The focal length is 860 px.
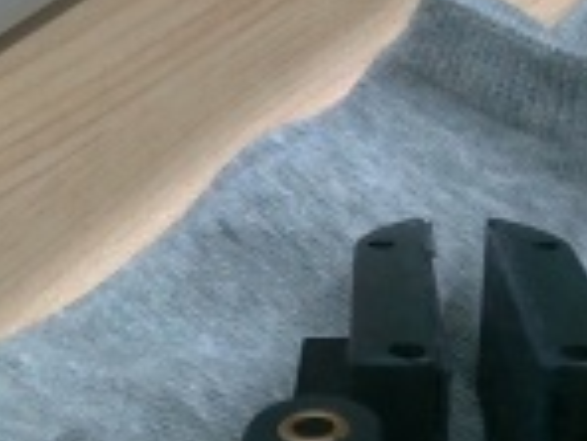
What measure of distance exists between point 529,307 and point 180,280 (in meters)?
0.046

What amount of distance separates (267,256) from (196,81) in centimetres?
4.8

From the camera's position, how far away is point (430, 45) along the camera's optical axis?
11.0 centimetres

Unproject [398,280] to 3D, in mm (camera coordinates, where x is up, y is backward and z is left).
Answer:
(-6, -86, -11)

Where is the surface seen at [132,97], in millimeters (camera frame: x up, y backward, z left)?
(20, -145, 26)

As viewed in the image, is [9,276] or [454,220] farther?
[9,276]

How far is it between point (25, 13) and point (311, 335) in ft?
0.275

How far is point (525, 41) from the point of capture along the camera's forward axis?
104 millimetres

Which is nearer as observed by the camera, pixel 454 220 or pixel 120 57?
pixel 454 220

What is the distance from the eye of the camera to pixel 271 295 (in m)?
0.105

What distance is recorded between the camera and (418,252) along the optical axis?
91mm

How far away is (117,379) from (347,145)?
0.135 ft

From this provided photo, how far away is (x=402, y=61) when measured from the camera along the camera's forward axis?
0.114m

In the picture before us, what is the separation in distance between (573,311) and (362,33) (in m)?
0.081

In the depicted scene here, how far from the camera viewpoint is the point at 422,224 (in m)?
0.098

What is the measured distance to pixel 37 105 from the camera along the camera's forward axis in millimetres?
146

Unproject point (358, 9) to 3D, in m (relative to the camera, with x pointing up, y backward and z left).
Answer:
(0.036, -0.148, -0.012)

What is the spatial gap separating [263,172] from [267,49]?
1.65 inches

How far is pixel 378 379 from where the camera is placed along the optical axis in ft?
0.235

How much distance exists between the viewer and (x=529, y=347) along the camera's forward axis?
0.073 m
